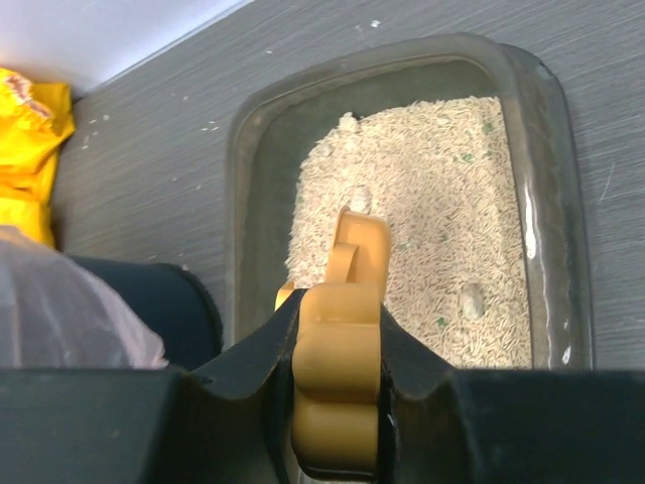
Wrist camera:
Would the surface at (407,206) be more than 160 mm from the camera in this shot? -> Yes
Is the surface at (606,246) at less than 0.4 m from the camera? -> Yes
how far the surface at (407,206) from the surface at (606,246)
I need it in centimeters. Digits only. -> 14.3
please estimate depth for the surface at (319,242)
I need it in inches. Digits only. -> 15.3
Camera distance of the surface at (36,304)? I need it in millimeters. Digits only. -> 303
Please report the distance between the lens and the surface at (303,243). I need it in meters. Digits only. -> 0.397
